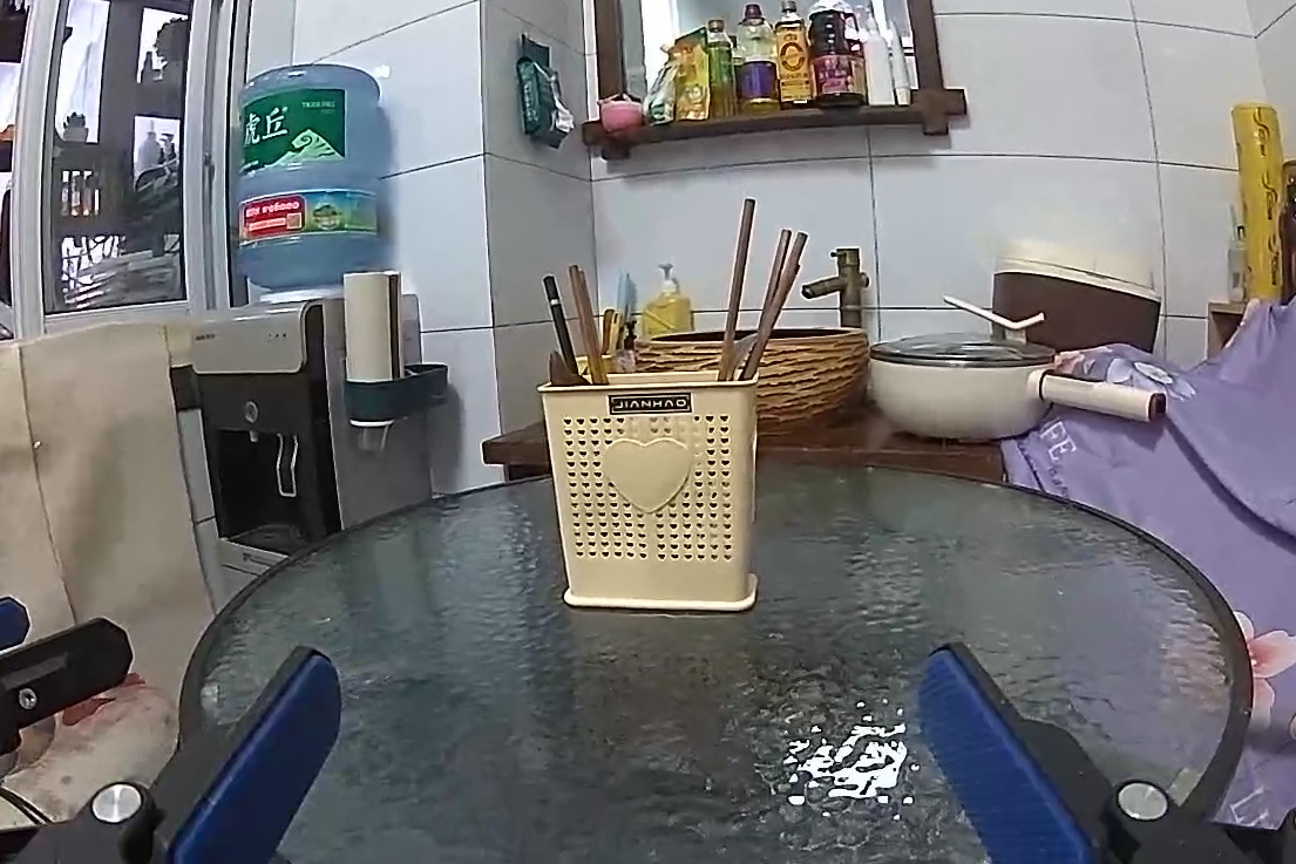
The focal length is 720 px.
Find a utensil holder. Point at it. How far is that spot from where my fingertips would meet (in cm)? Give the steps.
Where the fingertips would meet: pixel (631, 639), depth: about 12.9 cm
Utensil holder: pixel (649, 453), depth: about 46.6 cm
Ahead = object depth - fingertip depth = 46.6 - 12.9 = 33.7 cm
Right of the fingertips: about 1.4 cm
Down from the fingertips: about -2.8 cm
Straight-line distance = sqrt(ahead^2 + right^2 + down^2) = sqrt(33.7^2 + 1.4^2 + (-2.8)^2) = 33.8 cm
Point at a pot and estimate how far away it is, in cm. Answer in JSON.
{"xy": [935, 385], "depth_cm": 89.5}
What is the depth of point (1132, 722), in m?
0.281
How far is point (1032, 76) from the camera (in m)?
1.101
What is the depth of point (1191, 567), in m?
0.437
